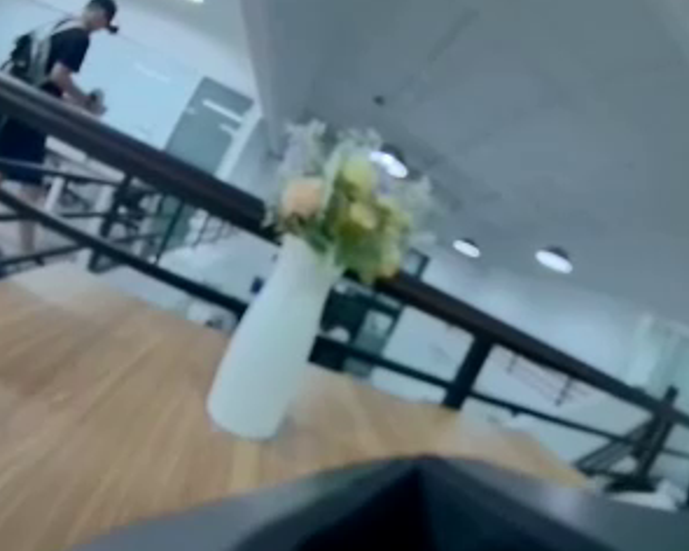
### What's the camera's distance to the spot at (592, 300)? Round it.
519cm.

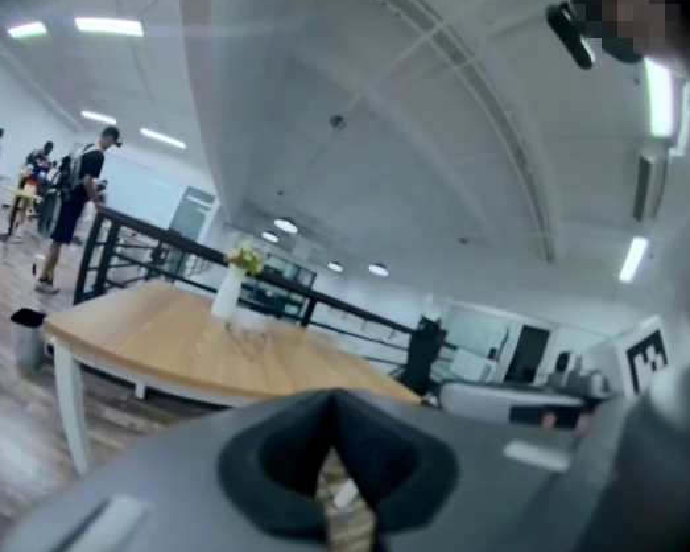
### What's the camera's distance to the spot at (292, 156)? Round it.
349cm.

